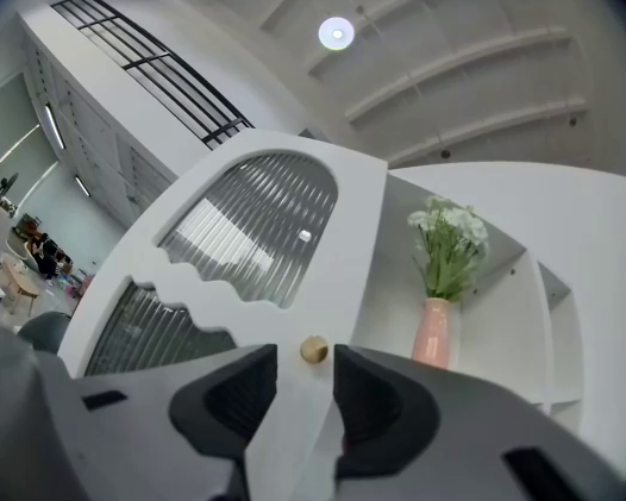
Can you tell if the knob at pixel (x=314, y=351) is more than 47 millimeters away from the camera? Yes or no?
yes
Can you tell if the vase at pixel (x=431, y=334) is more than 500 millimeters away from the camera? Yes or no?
no
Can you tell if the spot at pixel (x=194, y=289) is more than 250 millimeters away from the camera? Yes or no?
no
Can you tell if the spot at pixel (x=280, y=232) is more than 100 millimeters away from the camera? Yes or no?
yes
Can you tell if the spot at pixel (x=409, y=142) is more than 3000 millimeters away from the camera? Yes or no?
yes
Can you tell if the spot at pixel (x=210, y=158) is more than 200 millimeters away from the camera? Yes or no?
yes
